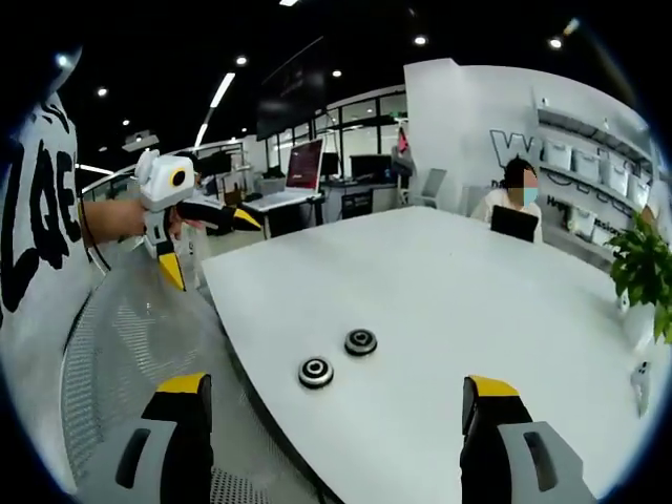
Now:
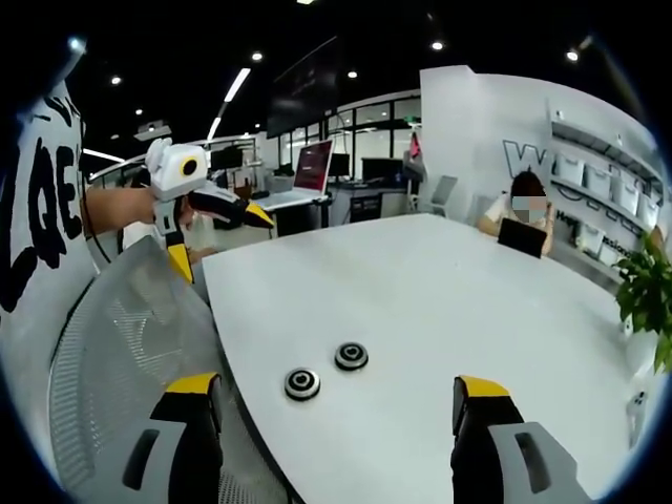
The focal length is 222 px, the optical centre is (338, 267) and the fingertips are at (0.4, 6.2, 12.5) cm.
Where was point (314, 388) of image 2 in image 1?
[328, 376]
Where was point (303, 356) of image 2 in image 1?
[314, 345]
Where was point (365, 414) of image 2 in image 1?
[379, 397]
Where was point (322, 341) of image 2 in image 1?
[330, 331]
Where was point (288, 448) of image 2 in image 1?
[307, 437]
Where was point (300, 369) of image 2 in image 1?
[313, 357]
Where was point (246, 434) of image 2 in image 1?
[260, 428]
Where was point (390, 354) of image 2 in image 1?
[397, 339]
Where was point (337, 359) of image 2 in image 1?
[347, 346]
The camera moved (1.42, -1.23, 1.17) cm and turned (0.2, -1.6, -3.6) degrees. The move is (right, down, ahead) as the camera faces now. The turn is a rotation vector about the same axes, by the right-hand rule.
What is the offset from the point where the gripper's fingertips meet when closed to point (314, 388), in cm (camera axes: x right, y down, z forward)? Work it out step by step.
In image 1: (328, 376)
Lens distortion: too large to triangulate
Depth: about 22.7 cm
Right of the camera: about -2.7 cm
Down from the camera: about 13.9 cm
From the fingertips = (right, down, depth) - fingertips = (-2.7, 13.9, 22.7) - (0.4, 6.2, 12.5) = (-3.1, 7.7, 10.2) cm
Between the fingers? no
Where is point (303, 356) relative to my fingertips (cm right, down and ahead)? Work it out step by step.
In image 1: (314, 345)
Lens distortion: small
With the camera's turn undone = (314, 345) rotated by (-0.2, 1.6, 3.6) degrees = (315, 344)
Disparity in x = 315 - 303 = 12 px
Pixels from centre = 315 - 338 = -23 px
Depth = (focal length * move right - pixels from centre * move ahead) / disparity = (222 * 1.42 - (-23) * 1.17) / 12 = (315.24 - (-26.91)) / 12 = 342.15 / 12 = 28.5 cm
Right of the camera: about -4.7 cm
Down from the camera: about 12.2 cm
From the fingertips = (right, down, depth) - fingertips = (-4.7, 12.2, 28.5) - (0.4, 6.2, 12.5) = (-5.1, 6.0, 16.0) cm
Between the fingers? no
